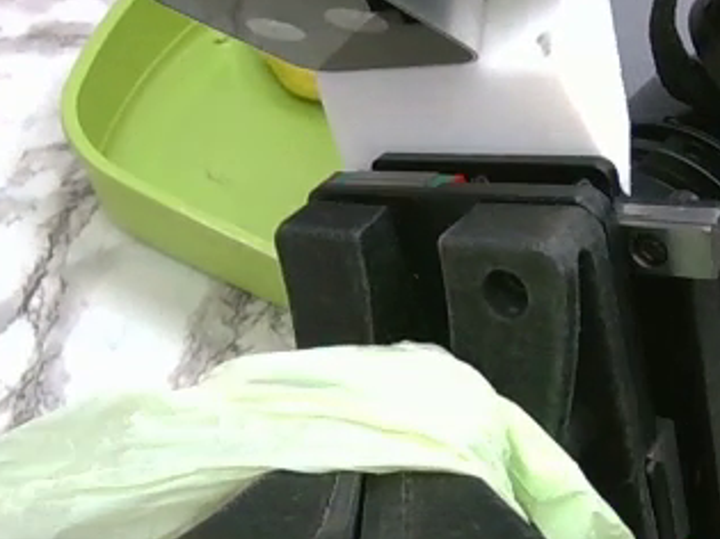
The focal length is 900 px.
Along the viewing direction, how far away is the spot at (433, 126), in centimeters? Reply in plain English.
The spot at (433, 126) appears at a camera distance of 15.7 centimeters.

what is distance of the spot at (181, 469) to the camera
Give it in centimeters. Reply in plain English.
Looking through the camera, the spot at (181, 469) is about 10.6 centimeters away.

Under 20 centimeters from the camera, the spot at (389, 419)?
yes

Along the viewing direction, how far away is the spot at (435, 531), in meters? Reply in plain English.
From where the picture was taken, the spot at (435, 531) is about 0.083 meters away.

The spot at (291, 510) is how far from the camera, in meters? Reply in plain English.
Along the camera's viewing axis, the spot at (291, 510) is 0.090 meters out.

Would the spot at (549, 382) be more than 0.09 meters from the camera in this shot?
yes

